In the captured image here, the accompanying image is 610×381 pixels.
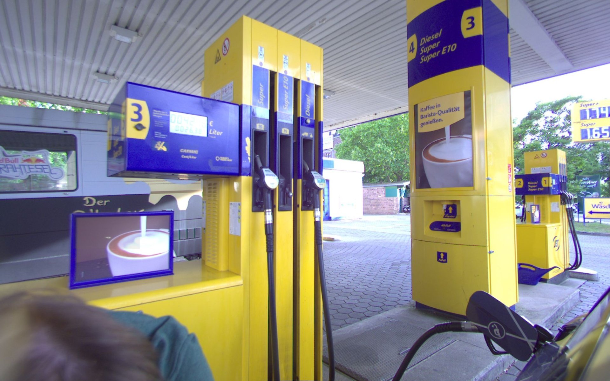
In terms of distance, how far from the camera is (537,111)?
73.6 feet

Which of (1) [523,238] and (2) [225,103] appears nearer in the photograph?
(2) [225,103]

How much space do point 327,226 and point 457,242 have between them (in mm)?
8173

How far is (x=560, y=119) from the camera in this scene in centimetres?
2368

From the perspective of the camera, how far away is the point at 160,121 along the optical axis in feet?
3.98

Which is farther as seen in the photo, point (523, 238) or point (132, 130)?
point (523, 238)

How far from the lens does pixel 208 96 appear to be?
1321mm

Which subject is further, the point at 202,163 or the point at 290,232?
the point at 290,232

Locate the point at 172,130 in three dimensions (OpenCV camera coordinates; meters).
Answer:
(-0.59, -0.25, 1.45)

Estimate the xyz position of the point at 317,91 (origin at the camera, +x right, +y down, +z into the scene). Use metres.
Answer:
(0.09, -0.50, 1.71)

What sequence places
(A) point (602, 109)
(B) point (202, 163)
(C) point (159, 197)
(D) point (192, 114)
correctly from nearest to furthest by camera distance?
(D) point (192, 114) → (B) point (202, 163) → (C) point (159, 197) → (A) point (602, 109)

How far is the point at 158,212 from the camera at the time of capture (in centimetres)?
499

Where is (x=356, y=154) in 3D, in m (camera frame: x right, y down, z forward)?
(6.63, -3.75, 37.48)

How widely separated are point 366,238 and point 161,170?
11.2 metres

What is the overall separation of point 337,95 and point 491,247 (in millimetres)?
10580

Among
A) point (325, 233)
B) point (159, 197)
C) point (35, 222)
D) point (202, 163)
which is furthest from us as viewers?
point (325, 233)

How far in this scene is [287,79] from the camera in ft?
5.13

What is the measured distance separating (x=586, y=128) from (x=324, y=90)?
21.0m

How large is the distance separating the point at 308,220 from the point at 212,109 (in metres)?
9.44

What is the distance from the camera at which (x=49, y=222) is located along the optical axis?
4148 mm

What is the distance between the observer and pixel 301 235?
34.9ft

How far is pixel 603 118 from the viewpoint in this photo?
635 inches

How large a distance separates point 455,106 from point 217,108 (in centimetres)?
291
